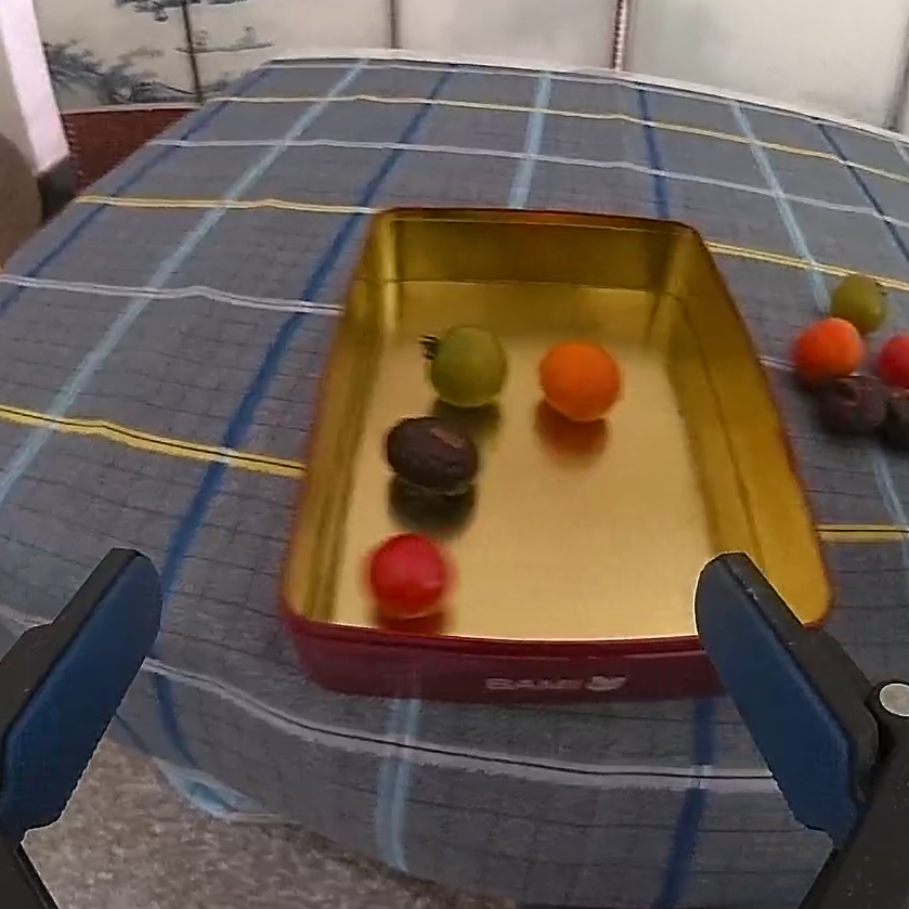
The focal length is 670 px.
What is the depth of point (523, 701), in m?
0.202
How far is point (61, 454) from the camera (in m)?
0.287
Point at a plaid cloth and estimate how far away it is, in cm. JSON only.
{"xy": [164, 335], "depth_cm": 35.2}
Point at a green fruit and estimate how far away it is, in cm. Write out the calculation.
Location: (469, 365)
Edges: (462, 326), (472, 410)
Size in pixels = sqrt((472 - 462)**2 + (410 - 326)**2) = 85 px
Physical size ~ 3.7 cm
Distance from the camera = focal length * physical size / size in pixels = 670 * 3.7 / 85 = 29.2 cm
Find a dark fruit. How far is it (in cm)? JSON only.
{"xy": [431, 452], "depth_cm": 25.3}
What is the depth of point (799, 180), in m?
0.495
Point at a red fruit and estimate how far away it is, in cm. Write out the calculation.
Location: (410, 571)
Edges: (368, 591), (450, 564)
Size in pixels = sqrt((450 - 368)**2 + (591 - 564)**2) = 86 px
Physical size ~ 3.0 cm
Distance from the camera = focal length * physical size / size in pixels = 670 * 3.0 / 86 = 23.4 cm
